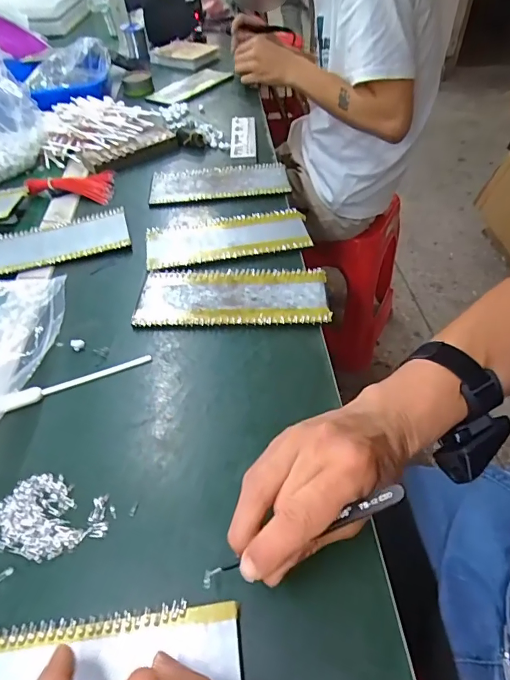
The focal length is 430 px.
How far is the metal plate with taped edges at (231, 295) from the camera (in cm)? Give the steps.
Edges: (138, 300), (327, 297)
Physical span ≈ 20.4 cm
Span in the image = √((327 − 138)² + (300 − 297)²) = 189 px
Distance from the camera = focal length × physical span / span in the image = 430 × 20.4 / 189 = 46.4 cm
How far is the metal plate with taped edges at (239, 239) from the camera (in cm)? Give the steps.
Edges: (146, 252), (306, 228)
Physical span ≈ 20.2 cm
Span in the image = √((306 − 146)² + (252 − 228)²) = 162 px
Distance from the camera = focal length × physical span / span in the image = 430 × 20.2 / 162 = 53.6 cm
